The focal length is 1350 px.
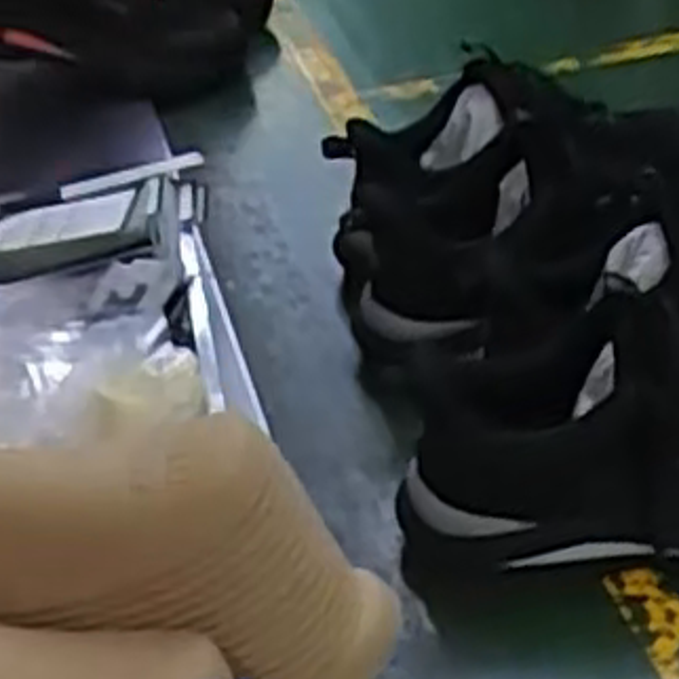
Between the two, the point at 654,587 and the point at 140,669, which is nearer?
the point at 140,669

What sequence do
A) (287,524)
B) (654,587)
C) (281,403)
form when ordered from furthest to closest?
(281,403)
(654,587)
(287,524)

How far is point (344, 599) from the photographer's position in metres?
0.61

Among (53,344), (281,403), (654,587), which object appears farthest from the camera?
(281,403)

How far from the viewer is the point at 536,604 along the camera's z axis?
29.52 inches

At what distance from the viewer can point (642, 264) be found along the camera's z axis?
0.80 metres

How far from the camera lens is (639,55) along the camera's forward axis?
4.061 feet

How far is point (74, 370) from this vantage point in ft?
2.74

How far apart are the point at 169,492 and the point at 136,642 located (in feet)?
0.25

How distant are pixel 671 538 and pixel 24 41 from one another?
0.92 metres

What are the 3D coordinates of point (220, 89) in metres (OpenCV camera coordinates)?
(-0.118, -0.251, 1.385)

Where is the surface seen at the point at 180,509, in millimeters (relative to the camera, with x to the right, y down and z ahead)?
(-68, 73, 584)

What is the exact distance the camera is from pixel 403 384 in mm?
762

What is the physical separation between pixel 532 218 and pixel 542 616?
0.26m

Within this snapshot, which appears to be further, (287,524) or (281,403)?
(281,403)

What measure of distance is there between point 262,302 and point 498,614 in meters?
0.37

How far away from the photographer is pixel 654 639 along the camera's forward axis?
0.72 metres

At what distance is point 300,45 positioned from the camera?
138.3 centimetres

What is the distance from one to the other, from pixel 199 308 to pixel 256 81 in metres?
0.51

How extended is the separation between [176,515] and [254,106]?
30.97 inches

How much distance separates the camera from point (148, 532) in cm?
59.3

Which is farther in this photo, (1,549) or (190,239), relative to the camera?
(190,239)

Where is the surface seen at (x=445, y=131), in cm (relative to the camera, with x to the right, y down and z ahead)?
(7.8, -15.1, 98.2)
